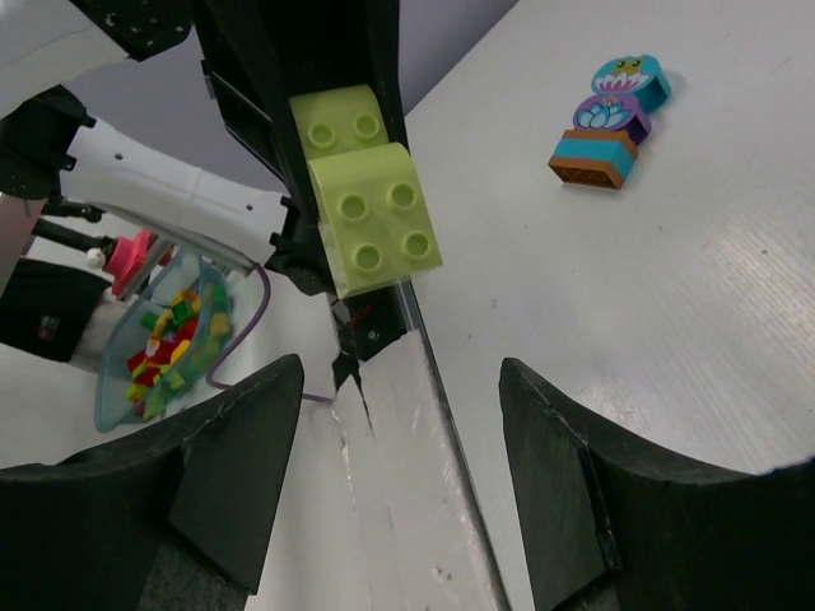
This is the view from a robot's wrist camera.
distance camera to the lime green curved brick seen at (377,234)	153 millimetres.
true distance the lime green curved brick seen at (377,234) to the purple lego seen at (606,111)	370 millimetres.
